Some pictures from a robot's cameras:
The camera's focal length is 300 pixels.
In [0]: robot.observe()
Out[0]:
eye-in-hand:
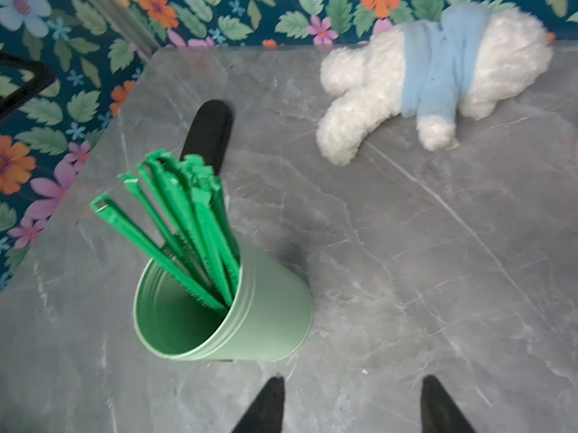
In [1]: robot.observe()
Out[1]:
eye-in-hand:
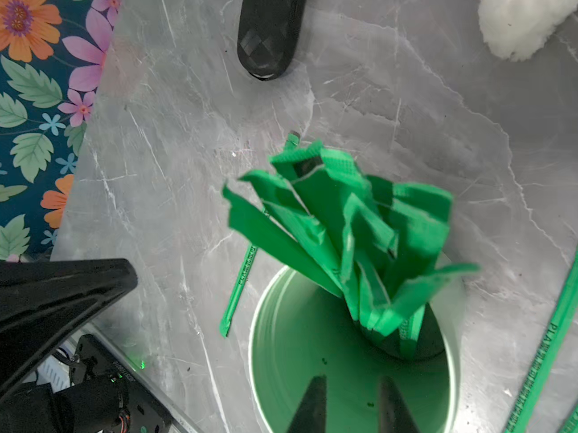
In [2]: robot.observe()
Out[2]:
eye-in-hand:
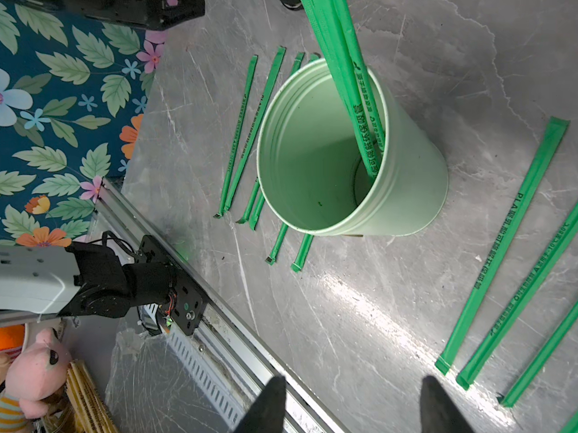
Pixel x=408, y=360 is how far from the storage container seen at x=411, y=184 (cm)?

18.8 cm.

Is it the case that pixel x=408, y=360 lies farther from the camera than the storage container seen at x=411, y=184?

Yep.

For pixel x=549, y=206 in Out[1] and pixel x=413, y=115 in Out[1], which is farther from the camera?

Pixel x=413, y=115 in Out[1].

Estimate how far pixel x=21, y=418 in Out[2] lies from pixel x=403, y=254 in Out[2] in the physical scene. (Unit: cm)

88.5 cm.

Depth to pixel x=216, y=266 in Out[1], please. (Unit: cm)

38.8 cm.

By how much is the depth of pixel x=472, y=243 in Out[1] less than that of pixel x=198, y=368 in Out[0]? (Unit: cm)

17.4 cm.

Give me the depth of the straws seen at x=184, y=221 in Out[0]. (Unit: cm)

26.9 cm.

